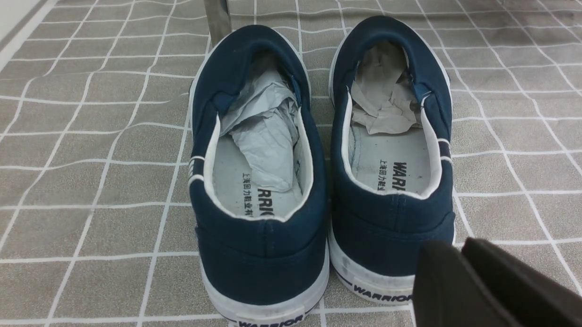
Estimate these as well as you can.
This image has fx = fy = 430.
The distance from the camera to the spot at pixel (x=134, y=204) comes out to 0.284 m.
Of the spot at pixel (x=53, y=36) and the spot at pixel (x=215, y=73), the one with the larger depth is the spot at pixel (x=53, y=36).
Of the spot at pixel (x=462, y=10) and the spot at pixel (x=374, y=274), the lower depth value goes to the spot at pixel (x=374, y=274).
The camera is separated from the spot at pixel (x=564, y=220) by 0.269 m.
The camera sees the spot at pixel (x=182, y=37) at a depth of 0.450 m.
